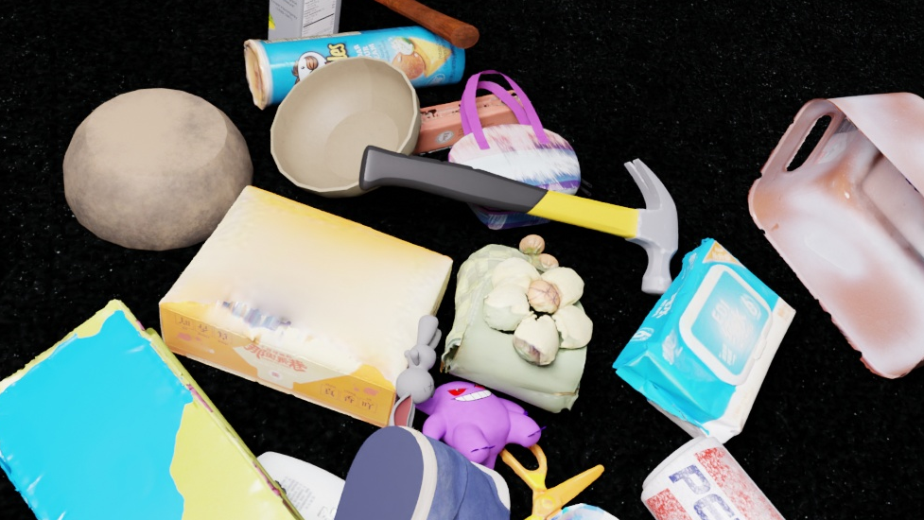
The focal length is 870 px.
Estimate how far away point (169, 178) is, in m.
0.753
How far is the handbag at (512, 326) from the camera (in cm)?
73.4
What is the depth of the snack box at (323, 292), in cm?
71.9
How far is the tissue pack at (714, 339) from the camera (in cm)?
79.7
